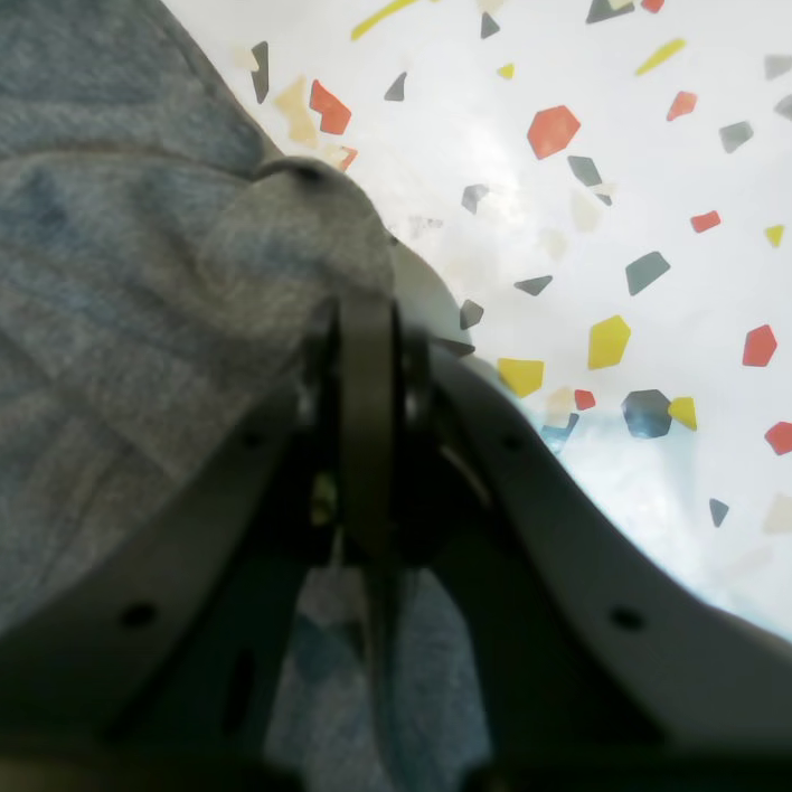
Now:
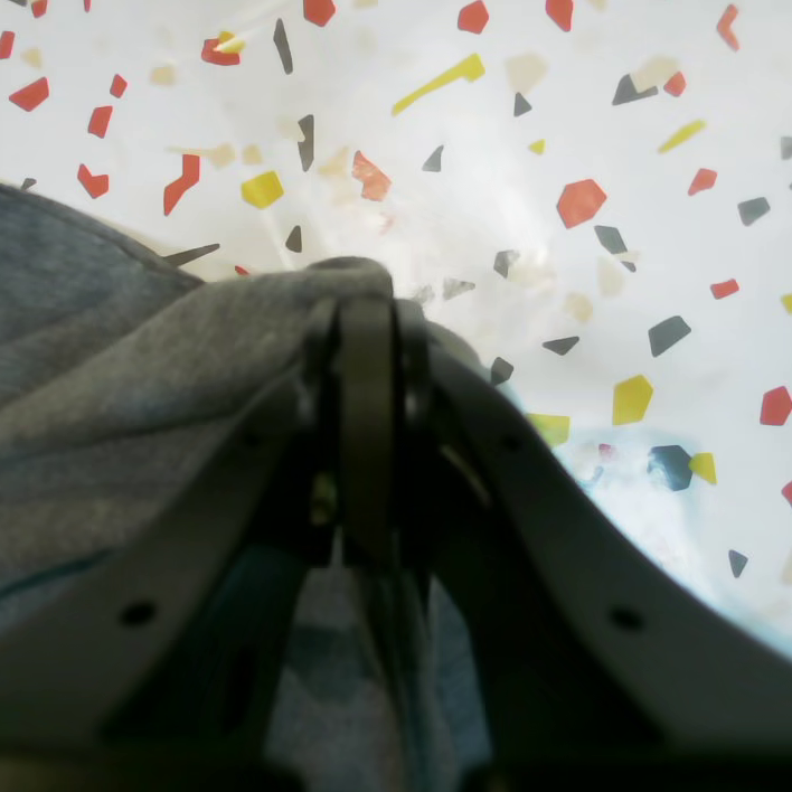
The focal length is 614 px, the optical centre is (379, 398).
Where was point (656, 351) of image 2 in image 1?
[633, 290]
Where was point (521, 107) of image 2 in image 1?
[489, 29]
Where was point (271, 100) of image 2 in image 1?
[222, 26]
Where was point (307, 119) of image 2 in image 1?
[260, 46]
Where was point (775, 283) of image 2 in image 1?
[759, 215]
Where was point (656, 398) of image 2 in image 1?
[633, 340]
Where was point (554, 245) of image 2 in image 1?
[525, 178]
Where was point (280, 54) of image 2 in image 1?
out of view
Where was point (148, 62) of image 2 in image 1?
out of view
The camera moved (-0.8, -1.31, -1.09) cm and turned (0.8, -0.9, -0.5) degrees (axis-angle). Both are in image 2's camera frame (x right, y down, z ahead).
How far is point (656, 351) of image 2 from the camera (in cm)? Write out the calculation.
Match in image 1: (633, 290)
Lens distortion: small
With the camera's turn undone = (633, 290) rotated by (-0.8, 0.9, 0.5) degrees = (645, 300)
Parallax in y = 300 - 351 = -51 px
Pixels from centre = 300 - 398 = -98 px
Depth = (focal length × move down - pixels from centre × move ahead) / parallax = (614 × (-1.31) - (-98) × (-1.09)) / (-51) = (-804.34 - 106.82) / (-51) = -911.16 / (-51) = 17.9 cm
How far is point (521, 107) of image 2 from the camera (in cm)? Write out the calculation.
Match in image 1: (489, 29)
Lens distortion: small
With the camera's turn undone = (489, 29) rotated by (-0.8, 0.9, 0.5) degrees = (501, 41)
Parallax in y = 41 - 107 = -66 px
Pixels from centre = 41 - 398 = -357 px
Depth = (focal length × move down - pixels from centre × move ahead) / parallax = (614 × (-1.31) - (-357) × (-1.09)) / (-66) = (-804.34 - 389.13) / (-66) = -1193.47 / (-66) = 18.1 cm
